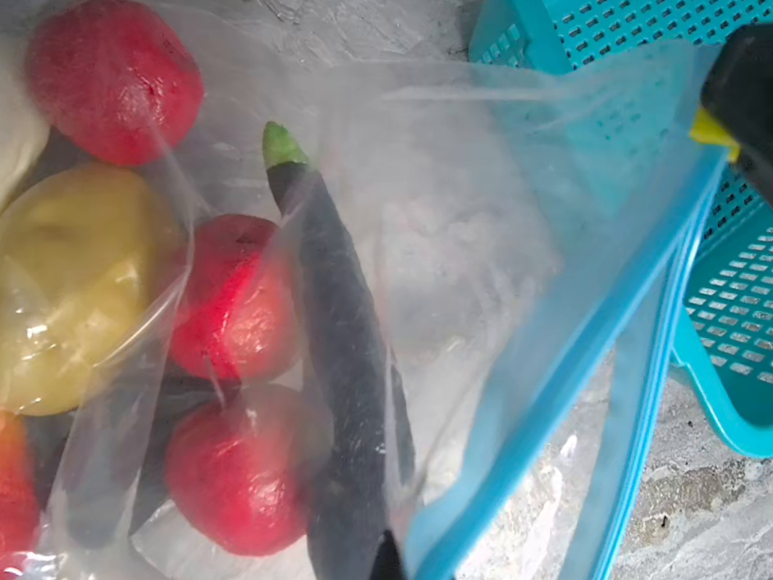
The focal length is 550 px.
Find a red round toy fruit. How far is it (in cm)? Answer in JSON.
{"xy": [232, 338], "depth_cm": 19.1}
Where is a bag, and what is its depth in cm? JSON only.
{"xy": [183, 307], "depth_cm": 19.7}
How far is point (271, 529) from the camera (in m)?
0.185
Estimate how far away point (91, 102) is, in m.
0.201
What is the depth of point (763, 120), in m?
0.101
